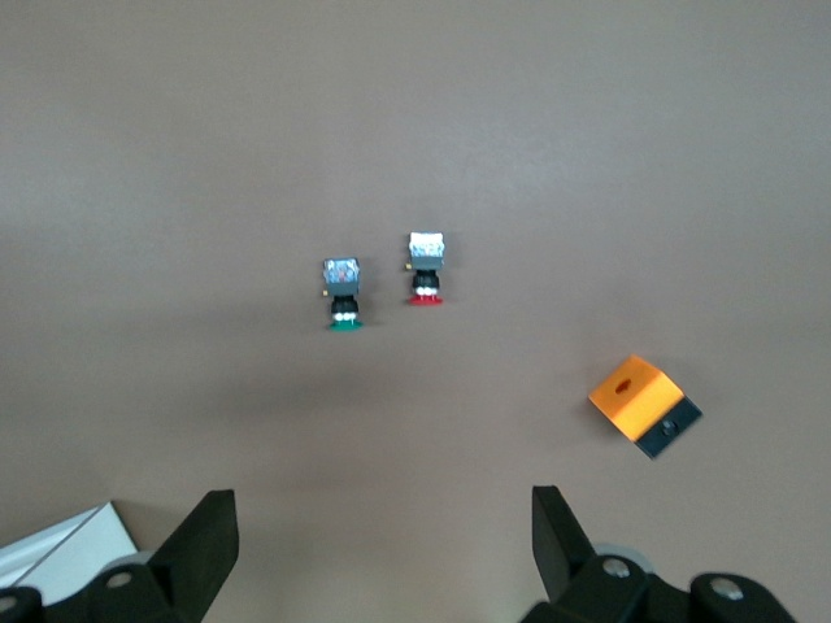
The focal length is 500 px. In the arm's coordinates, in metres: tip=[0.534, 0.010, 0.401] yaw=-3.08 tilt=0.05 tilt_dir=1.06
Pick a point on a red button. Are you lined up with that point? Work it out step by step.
Red button: pixel (425, 271)
Spot straight below the gripper: (415, 307)
Gap right in the image: about 0.012 m
Gap up in the image: about 0.042 m
Image right, in the arm's axes = (cos(yaw), sin(yaw)) = (cos(-3.08), sin(-3.08)) = (-0.998, -0.062)
Image up, in the arm's axes = (-sin(yaw), cos(yaw)) = (0.062, -0.998)
Move = gap right * image right + gap up * image up = 0.012 * (-0.998, -0.062) + 0.042 * (0.062, -0.998) = (-0.009, -0.043) m
New position = tip + move = (0.534, 0.010) + (-0.009, -0.043) = (0.525, -0.033) m
Distance to move = sqrt((-0.009)^2 + (-0.043)^2) = 0.044 m
Lined up (within 0.02 m)? 0.044 >= 0.02, so no
